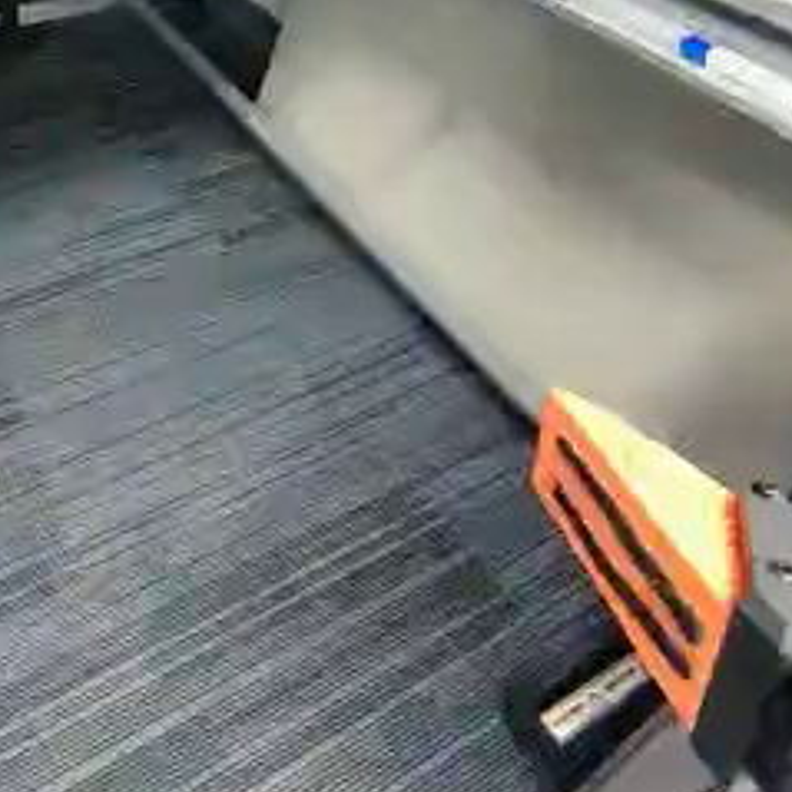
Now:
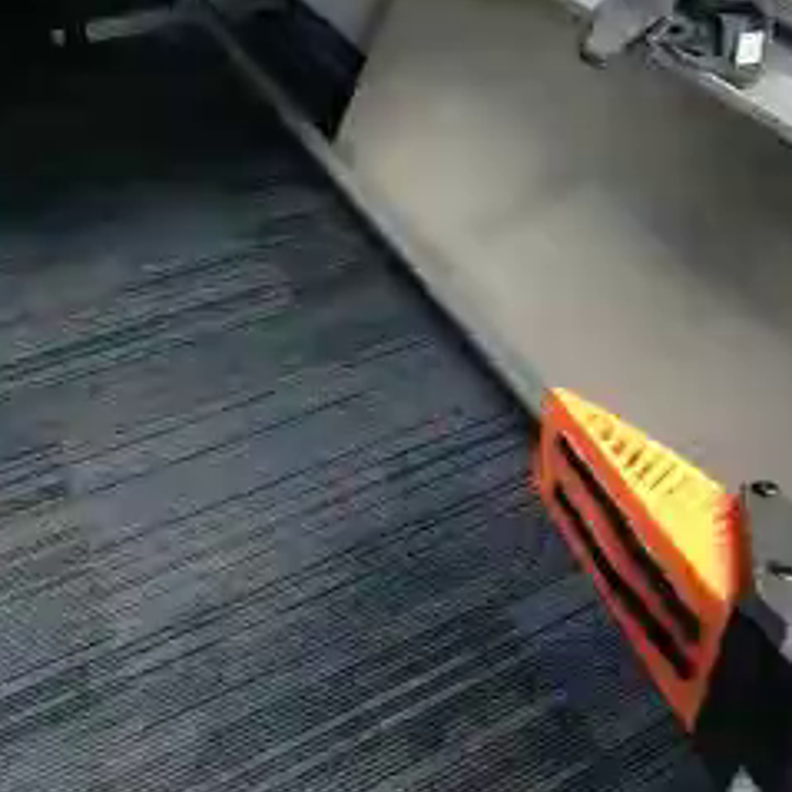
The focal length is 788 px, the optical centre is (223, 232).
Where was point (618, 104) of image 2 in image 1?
[485, 43]
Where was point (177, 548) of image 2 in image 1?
[123, 460]
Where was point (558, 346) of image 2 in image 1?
[458, 266]
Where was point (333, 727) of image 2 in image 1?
[268, 594]
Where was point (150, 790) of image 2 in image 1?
[107, 658]
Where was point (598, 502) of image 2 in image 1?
on the gripper
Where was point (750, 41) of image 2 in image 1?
out of view
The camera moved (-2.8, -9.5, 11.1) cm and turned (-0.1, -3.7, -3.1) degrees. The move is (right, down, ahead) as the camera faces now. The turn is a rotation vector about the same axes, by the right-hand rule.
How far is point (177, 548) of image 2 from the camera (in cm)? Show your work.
Match in image 1: (123, 460)
Lens distortion: small
Without the rotation = (123, 460) rotated by (0.1, 3.7, 3.1) degrees = (162, 453)
Parallax in y = 453 - 548 = -95 px
Pixels from centre = 453 - 232 = 221 px
Depth = (focal length × move down - pixels from centre × move ahead) / parallax = (788 × (-9.5) - 221 × 11.1) / (-95) = (-7486 - 2453.1) / (-95) = -9939.1 / (-95) = 104.6 cm
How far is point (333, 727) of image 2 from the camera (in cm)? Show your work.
Match in image 1: (268, 594)
Lens distortion: small
Without the rotation = (268, 594) rotated by (0.1, 3.7, 3.1) degrees = (299, 597)
Parallax in y = 597 - 727 = -130 px
Pixels from centre = 597 - 232 = 365 px
Depth = (focal length × move down - pixels from centre × move ahead) / parallax = (788 × (-9.5) - 365 × 11.1) / (-130) = (-7486 - 4051.5) / (-130) = -11537.5 / (-130) = 88.8 cm
